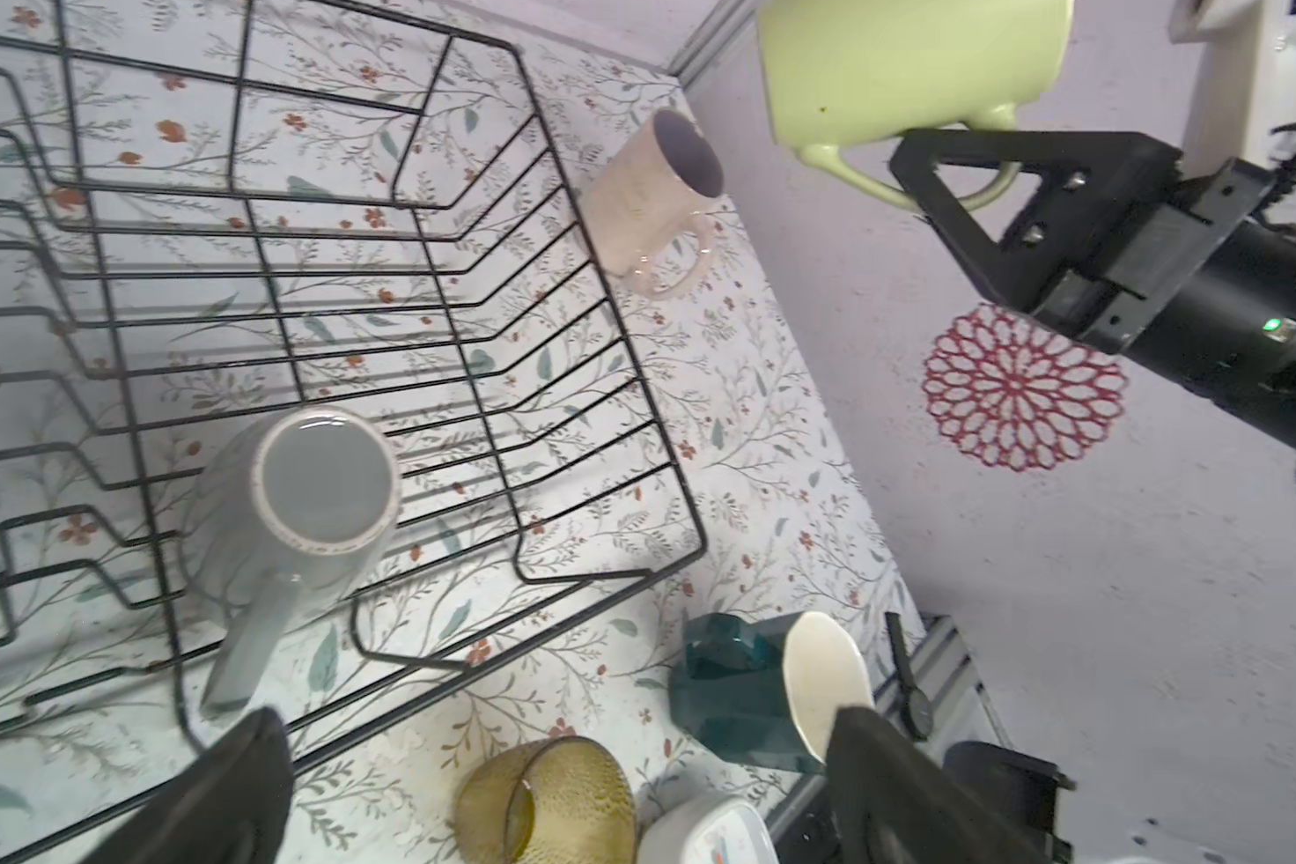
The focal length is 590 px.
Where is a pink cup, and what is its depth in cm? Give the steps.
Pixel: (643, 203)
Endpoints: (606, 271), (714, 152)
Span in pixels = √((714 − 606)² + (271 − 152)²) = 161 px
Actual span ≈ 13.5 cm
Depth = focal length × actual span ÷ span in pixels = 590 × 13.5 ÷ 161 = 49.5 cm
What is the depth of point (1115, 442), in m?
0.572
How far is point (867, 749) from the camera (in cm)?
8.5
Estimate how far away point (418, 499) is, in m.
0.361
